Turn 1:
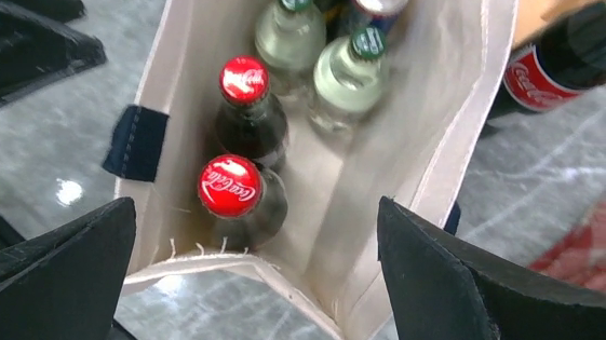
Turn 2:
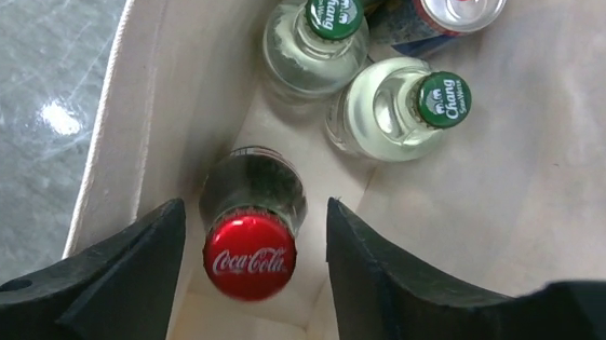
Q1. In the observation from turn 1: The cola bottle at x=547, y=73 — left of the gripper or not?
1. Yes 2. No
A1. 2.

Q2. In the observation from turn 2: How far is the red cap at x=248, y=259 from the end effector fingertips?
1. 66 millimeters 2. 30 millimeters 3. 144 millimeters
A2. 2.

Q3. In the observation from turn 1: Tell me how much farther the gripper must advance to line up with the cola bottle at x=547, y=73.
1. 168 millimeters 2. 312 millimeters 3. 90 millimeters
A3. 1.

